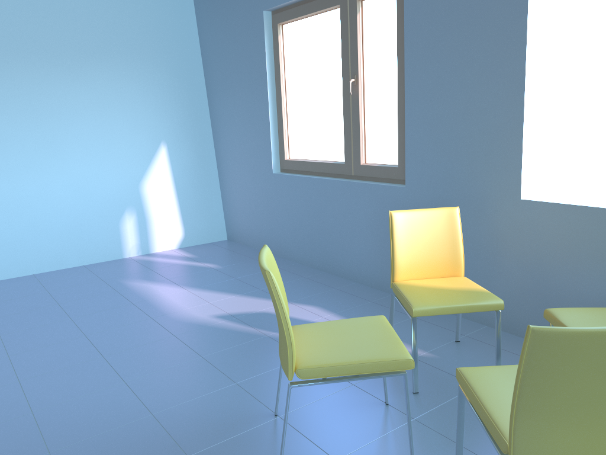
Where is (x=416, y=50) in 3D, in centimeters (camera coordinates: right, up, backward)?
(64, 99, -294)

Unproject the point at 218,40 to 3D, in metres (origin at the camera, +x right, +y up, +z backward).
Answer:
(-0.76, 1.68, -4.73)

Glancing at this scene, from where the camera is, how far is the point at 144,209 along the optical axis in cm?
473

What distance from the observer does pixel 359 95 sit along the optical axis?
3.45 metres

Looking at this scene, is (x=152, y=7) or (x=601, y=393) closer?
(x=601, y=393)

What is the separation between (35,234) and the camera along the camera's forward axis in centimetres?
427

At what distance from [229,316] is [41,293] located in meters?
1.58

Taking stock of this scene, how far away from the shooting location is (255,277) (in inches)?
155

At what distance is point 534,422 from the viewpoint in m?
1.21

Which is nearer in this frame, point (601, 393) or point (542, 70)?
point (601, 393)

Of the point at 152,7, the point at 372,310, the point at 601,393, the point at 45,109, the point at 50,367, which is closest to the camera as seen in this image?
the point at 601,393

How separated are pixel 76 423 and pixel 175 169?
3115mm

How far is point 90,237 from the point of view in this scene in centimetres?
451

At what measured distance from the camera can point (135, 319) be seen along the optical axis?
320 centimetres

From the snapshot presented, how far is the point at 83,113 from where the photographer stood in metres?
4.43

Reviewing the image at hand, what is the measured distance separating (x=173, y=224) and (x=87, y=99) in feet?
4.28

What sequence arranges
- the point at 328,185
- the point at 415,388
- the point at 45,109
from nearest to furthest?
the point at 415,388, the point at 328,185, the point at 45,109

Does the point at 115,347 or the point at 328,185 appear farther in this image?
the point at 328,185

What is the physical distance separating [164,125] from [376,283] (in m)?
2.57

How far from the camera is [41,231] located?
4.29m

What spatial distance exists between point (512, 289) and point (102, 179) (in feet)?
11.3

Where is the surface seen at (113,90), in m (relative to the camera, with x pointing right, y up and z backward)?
(-1.65, 1.19, -4.57)

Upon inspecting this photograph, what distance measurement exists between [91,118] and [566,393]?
14.0 ft
